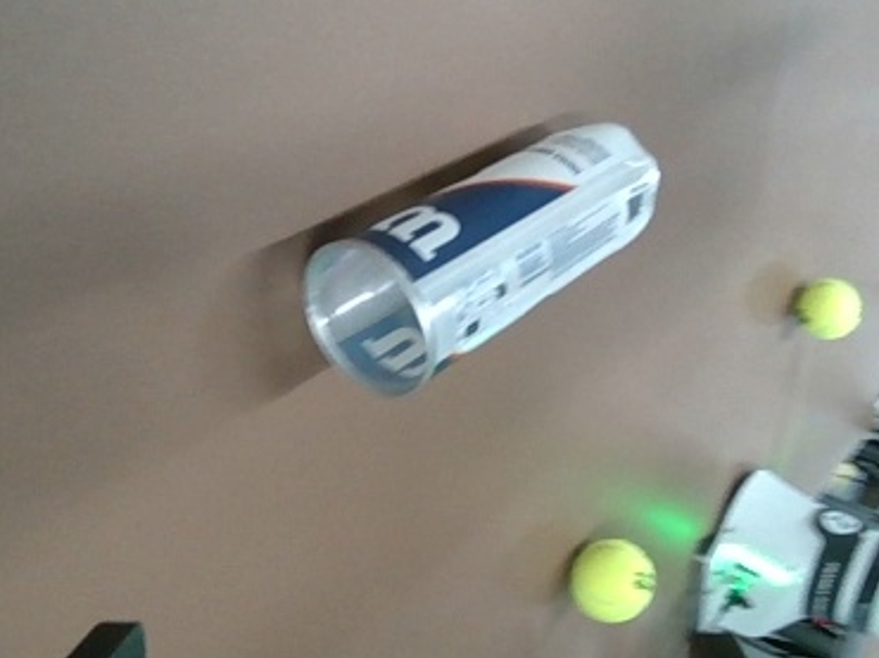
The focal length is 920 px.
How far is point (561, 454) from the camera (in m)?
0.693
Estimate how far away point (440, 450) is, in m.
0.560
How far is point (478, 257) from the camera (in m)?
0.420
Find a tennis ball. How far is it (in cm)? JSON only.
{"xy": [614, 580], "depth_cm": 73.4}
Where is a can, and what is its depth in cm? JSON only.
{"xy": [407, 295], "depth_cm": 39.6}
